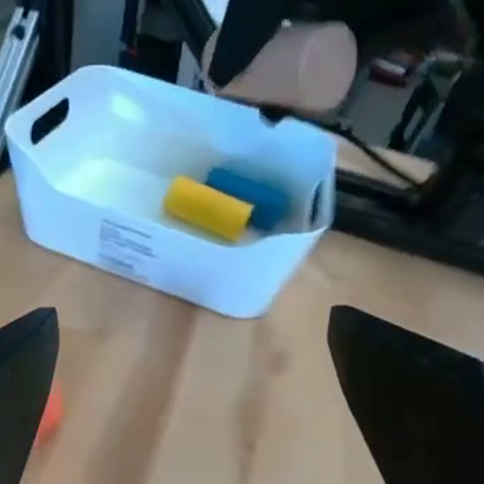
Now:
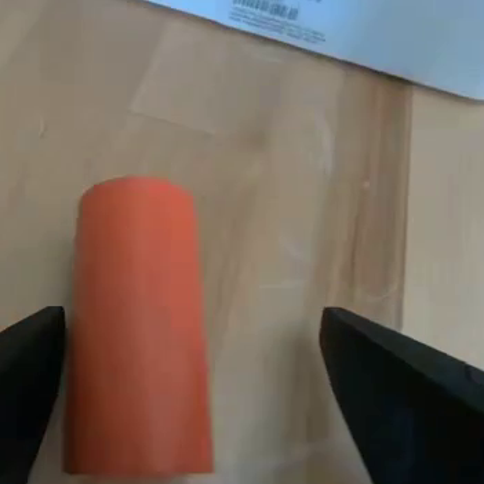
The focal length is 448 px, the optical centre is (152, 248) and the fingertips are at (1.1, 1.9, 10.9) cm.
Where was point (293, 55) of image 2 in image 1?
[133, 287]
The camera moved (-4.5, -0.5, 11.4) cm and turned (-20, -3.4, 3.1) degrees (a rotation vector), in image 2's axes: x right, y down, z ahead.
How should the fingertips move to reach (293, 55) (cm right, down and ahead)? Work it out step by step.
Match in image 1: (133, 287)
Lens distortion: small
Corrected for the turn = (133, 287) rotated by (20, 3.4, -3.1) degrees = (158, 128)
Parallax in x = 158 − 293 = -135 px
Pixels from centre = 158 − 152 = 6 px
Depth = (focal length × move right − pixels from centre × move ahead) / parallax = (448 × (-4.5) − 6 × 11.4) / (-135) = (-2016 − 68.4) / (-135) = -2084.4 / (-135) = 15.4 cm
Right of the camera = (x − centre x) × depth / focal length = (293 − 152) × 15.4 / 448 = 4.8 cm
Down from the camera = (y − centre y) × depth / focal length = (55 − 248) × 15.4 / 448 = -6.6 cm
From the fingertips = (right, down, depth) − fingertips = (4.8, -6.6, 15.4) − (1.1, 1.9, 10.9) = (3.7, -8.5, 4.5) cm
Would closing now pinch that exact spot? no
